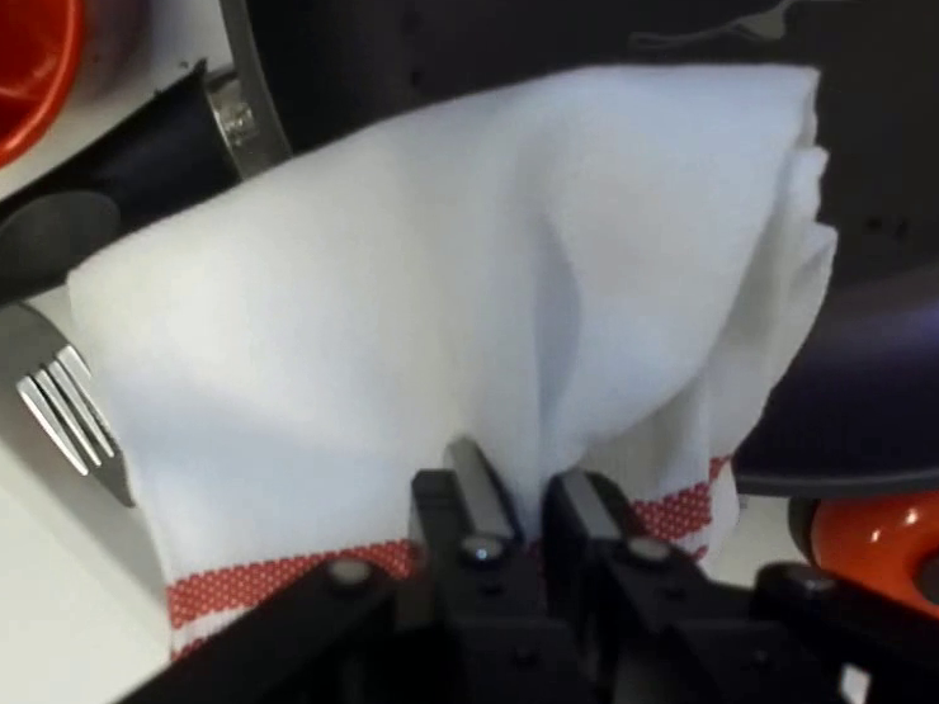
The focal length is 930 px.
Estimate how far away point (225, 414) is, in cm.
17.2
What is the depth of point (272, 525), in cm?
17.4
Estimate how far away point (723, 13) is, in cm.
26.6
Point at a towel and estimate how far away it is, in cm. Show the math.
Position in the image: (385, 320)
Endpoints: (106, 414), (829, 278)
Apparent size = sqrt((829 - 106)^2 + (414 - 278)^2) = 736 px
Real size: about 13.6 cm
Distance from the camera = focal length * real size / apparent size = 930 * 13.6 / 736 = 17.2 cm
